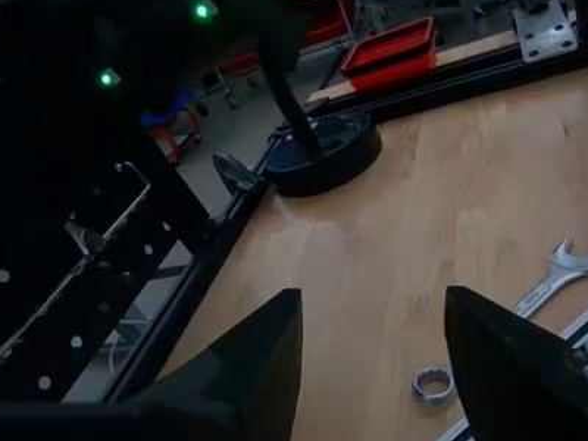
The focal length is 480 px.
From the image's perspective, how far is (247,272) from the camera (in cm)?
42.5

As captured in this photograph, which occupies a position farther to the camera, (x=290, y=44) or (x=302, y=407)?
(x=302, y=407)

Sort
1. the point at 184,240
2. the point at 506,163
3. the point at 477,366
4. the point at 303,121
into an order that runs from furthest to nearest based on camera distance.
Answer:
1. the point at 303,121
2. the point at 184,240
3. the point at 506,163
4. the point at 477,366

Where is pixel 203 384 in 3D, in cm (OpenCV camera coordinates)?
(-1.2, 2.2, 6.4)

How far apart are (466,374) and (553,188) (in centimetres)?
29.3

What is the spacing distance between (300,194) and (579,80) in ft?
0.980

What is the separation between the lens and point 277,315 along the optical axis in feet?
0.289

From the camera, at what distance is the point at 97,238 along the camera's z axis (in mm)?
372

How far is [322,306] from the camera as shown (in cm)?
34.4

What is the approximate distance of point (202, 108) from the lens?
3.833m

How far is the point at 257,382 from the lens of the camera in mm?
65

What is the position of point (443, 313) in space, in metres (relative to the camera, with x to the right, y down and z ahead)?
(0.092, 0.058, 0.287)

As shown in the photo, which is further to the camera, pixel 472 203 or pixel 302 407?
pixel 472 203

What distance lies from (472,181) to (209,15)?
10.36 inches

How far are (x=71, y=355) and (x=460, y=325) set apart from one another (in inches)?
12.17

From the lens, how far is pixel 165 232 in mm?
436

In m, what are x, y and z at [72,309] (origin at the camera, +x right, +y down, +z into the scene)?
(-0.153, 0.062, 0.341)

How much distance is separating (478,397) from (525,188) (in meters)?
0.303

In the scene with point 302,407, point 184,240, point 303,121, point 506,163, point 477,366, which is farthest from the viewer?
point 303,121

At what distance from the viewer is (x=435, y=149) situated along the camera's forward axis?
458mm

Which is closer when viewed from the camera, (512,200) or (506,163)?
(512,200)

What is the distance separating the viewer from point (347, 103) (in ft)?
2.011

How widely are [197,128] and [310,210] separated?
338.4cm
